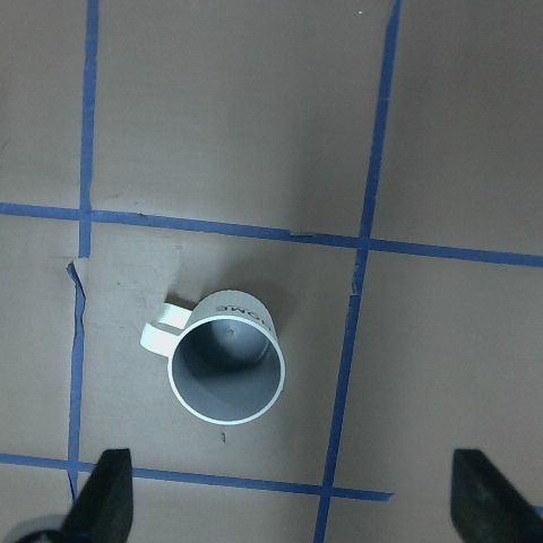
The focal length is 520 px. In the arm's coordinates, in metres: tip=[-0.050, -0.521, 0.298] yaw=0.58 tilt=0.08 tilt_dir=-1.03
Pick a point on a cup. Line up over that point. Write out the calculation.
Cup: at (220, 345)
Where the gripper would land: (262, 273)
Gap right in the picture: about -0.039 m
Gap up in the picture: about -0.065 m
Picture right, in the arm's axes = (cos(yaw), sin(yaw)) = (cos(0.58), sin(0.58)) = (0.836, 0.548)
Picture up, in the arm's axes = (-sin(yaw), cos(yaw)) = (-0.548, 0.836)
Move = gap right * picture right + gap up * picture up = -0.039 * (0.836, 0.548) + (-0.065) * (-0.548, 0.836) = (0.003, -0.076) m
Target = tip + move = (-0.050, -0.521) + (0.003, -0.076) = (-0.047, -0.597) m
Distance to move = sqrt(0.003^2 + (-0.076)^2) = 0.076 m
Already lined up (within 0.02 m)? 0.076 >= 0.02, so no
